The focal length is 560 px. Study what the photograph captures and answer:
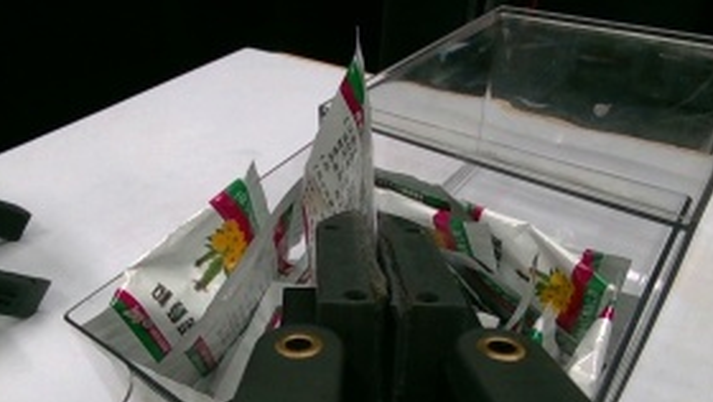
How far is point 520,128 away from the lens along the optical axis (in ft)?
1.34

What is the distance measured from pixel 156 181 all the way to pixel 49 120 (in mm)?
893

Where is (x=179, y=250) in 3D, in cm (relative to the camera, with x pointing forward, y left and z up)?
(18.7, 6.1, -1.7)

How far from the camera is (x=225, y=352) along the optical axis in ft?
0.66

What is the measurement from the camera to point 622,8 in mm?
1582

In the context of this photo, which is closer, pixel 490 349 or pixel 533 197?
pixel 490 349

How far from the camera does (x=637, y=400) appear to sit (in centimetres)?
25.3

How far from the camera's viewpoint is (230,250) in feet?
0.65

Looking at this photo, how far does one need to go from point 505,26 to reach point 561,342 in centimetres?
23.3

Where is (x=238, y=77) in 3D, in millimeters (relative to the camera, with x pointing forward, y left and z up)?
(581, 124, 128)

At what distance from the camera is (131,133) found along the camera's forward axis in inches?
18.91

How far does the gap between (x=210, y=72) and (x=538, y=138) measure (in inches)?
14.04

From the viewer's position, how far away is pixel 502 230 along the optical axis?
22.7 cm

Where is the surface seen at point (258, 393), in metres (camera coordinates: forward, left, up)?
(0.061, 0.011, -0.022)

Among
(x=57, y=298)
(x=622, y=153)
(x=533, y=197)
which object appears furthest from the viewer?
(x=622, y=153)

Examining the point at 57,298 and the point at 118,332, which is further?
the point at 57,298

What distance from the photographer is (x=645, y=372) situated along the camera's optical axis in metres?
0.27

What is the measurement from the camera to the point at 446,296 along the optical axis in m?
0.08

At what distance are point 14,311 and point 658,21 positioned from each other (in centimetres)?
162.1

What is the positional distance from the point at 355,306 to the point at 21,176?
43.6cm

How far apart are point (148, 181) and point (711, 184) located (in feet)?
1.16

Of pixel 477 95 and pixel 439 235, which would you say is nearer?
pixel 439 235

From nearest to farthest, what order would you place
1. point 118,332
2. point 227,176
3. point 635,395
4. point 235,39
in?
point 118,332 → point 635,395 → point 227,176 → point 235,39
